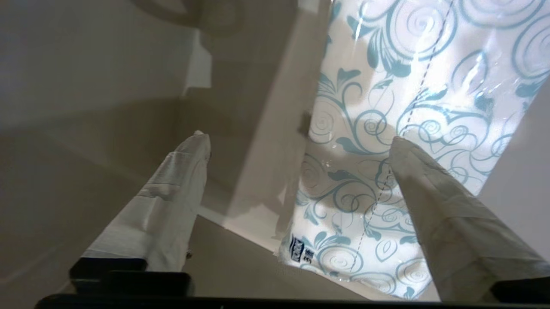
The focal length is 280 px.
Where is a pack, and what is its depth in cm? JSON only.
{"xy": [412, 85], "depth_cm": 13.6}
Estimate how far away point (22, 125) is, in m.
0.11
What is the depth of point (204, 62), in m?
0.23
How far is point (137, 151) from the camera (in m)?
0.20
